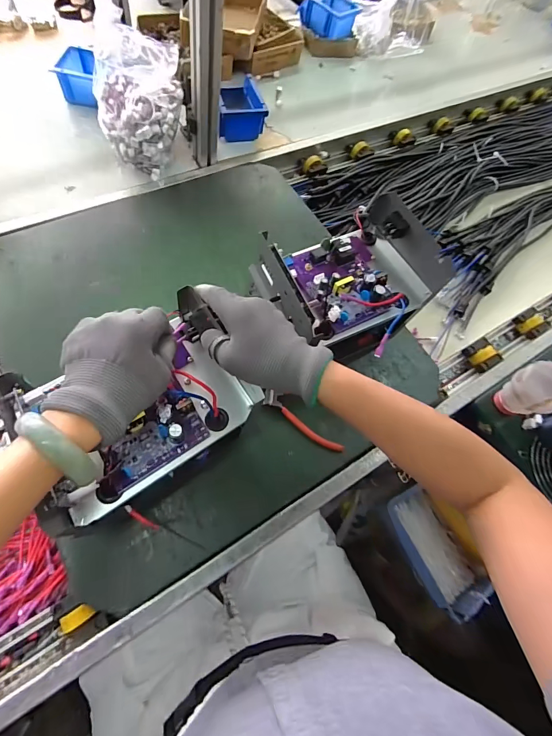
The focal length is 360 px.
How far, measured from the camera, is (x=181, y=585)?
46.1 cm

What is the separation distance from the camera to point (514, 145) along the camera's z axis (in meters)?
0.983

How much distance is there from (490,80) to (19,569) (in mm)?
1644

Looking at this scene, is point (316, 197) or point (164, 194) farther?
point (316, 197)

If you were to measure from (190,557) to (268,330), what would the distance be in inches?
12.43

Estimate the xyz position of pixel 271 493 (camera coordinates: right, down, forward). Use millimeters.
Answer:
(-9, 164, 513)

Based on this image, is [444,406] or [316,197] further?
[316,197]

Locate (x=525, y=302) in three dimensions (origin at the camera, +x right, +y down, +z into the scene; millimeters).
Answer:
(682, -191, 1022)

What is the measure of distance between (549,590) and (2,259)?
775mm

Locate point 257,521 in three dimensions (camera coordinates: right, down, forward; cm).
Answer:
(-2.6, 19.5, 49.8)

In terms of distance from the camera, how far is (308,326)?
1.281ft

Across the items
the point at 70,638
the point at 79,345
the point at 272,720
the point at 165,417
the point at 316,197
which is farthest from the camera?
the point at 316,197

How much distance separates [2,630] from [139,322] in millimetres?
442

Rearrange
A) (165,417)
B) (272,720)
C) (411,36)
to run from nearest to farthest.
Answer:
(272,720) → (165,417) → (411,36)

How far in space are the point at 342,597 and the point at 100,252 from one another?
2.169 feet

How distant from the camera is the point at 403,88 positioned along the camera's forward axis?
1040mm

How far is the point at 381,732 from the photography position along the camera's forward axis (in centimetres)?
24.3

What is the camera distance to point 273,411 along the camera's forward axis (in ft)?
1.769

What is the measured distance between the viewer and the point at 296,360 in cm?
32.2

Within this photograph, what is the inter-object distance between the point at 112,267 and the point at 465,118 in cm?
105.8

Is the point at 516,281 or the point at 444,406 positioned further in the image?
the point at 516,281

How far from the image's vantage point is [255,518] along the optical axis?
0.498m

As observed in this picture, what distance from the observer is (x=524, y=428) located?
60.7 centimetres
